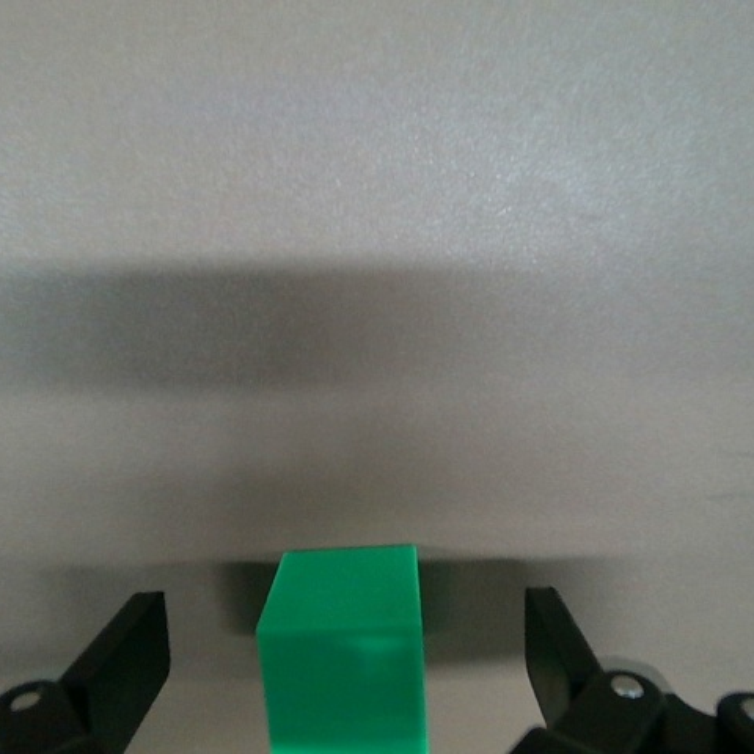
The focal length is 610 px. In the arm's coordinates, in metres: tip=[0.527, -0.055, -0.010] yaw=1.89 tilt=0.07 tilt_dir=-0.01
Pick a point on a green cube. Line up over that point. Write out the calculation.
Green cube: at (346, 668)
Where the gripper would land: (346, 600)
Offset right in the image: about 0.003 m
Offset up in the image: about 0.005 m (measured in the arm's xy plane; from this camera angle, the point appears below the landing spot)
Image right, in the arm's axes = (cos(yaw), sin(yaw)) = (cos(1.89), sin(1.89)) = (-0.314, 0.949)
Image up, in the arm's axes = (-sin(yaw), cos(yaw)) = (-0.949, -0.314)
Move = offset right * image right + offset up * image up = 0.003 * (-0.314, 0.949) + 0.005 * (-0.949, -0.314) = (-0.006, 0.001) m
Goal = tip + move = (0.527, -0.055) + (-0.006, 0.001) = (0.521, -0.054) m
Distance to move = sqrt((-0.006)^2 + 0.001^2) = 0.006 m
Lined up before the move (within 0.02 m)? 0.006 < 0.02, so yes
